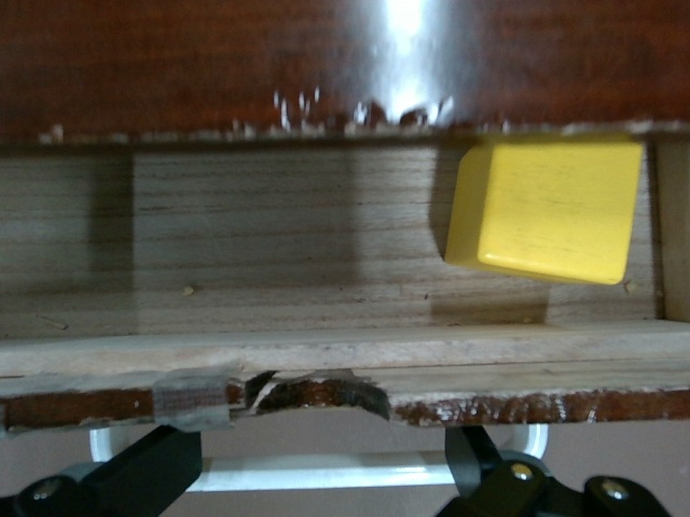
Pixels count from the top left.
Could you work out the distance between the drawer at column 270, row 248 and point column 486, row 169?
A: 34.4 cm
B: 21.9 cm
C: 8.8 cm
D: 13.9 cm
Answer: C: 8.8 cm
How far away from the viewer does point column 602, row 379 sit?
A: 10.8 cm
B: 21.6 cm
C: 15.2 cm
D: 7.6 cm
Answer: A: 10.8 cm
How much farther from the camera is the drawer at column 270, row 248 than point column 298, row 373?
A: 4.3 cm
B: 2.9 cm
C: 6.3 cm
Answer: C: 6.3 cm
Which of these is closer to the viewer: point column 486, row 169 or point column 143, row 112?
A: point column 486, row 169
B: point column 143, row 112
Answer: B: point column 143, row 112
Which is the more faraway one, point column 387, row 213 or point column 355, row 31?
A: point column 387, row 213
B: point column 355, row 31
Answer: A: point column 387, row 213
